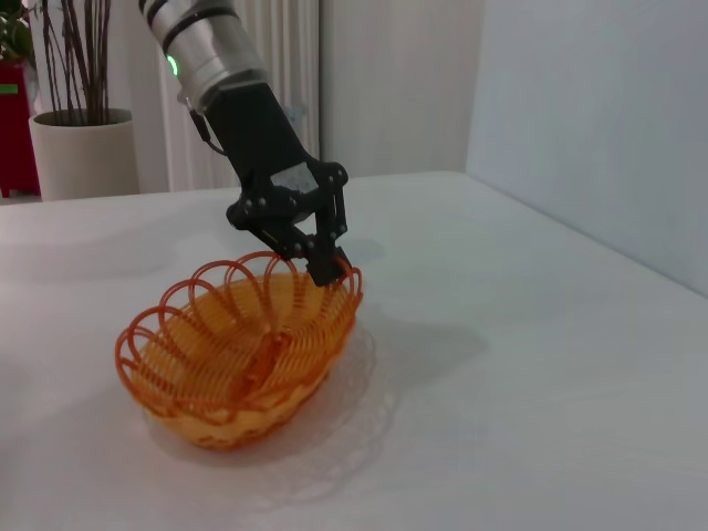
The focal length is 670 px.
does the camera sit more than 4000 mm from the potted plant at <79, 149>
Return JSON. Answer: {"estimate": false}
Give me the depth of the basket at <243, 354>. Report lengths in mm. Return JSON. Answer: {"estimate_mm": 403}
Which is the more distant of the point at <685, 216> and the point at <415, 236>? Return JSON. Answer: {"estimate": "point at <415, 236>"}
Say the depth of the point at <164, 509>. Report lengths in mm. Return JSON. Answer: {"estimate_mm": 294}
How long would a straight line from the potted plant at <79, 149> to the basket at <243, 354> be, in mm? Return JSON. Answer: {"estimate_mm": 1878}
